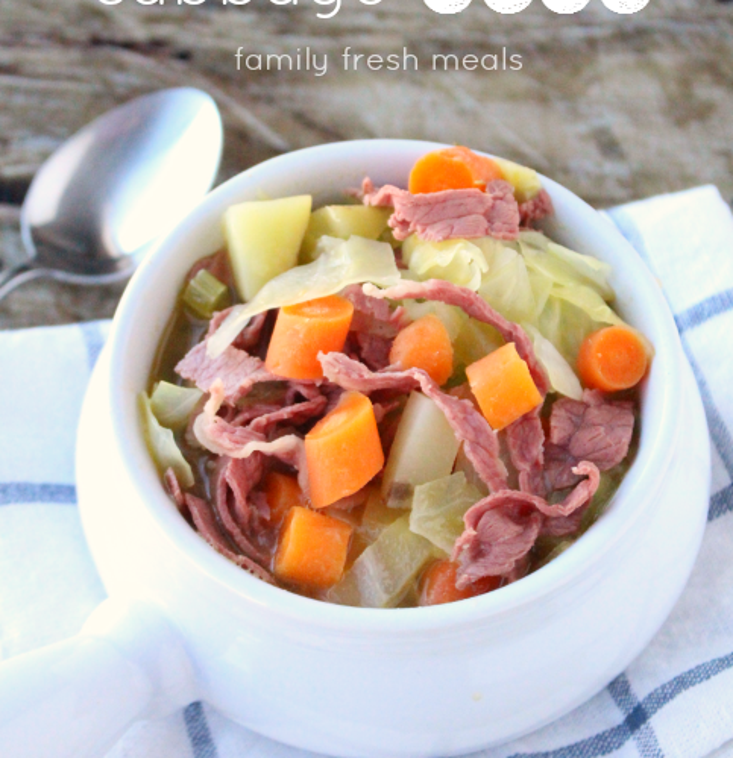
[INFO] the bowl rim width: 11.9 cm
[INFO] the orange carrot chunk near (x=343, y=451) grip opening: 1.8 cm
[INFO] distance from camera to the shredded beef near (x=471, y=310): 32.7 cm
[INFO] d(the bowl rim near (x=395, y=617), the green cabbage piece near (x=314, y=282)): 8.5 cm
